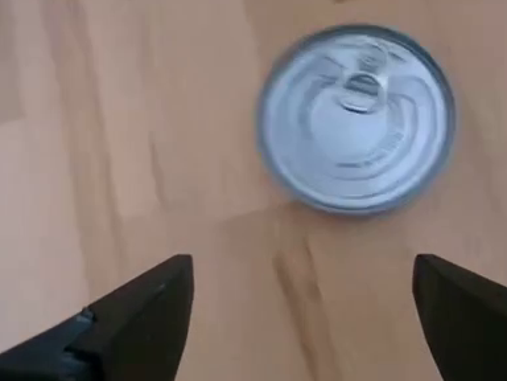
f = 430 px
How far away does the tin at pixel 354,119 sit from the point where this was shot, in centimetres?
=> 19.0
Can you tell whether the tin at pixel 354,119 is broader than 10 cm? Return a boolean.
=> False
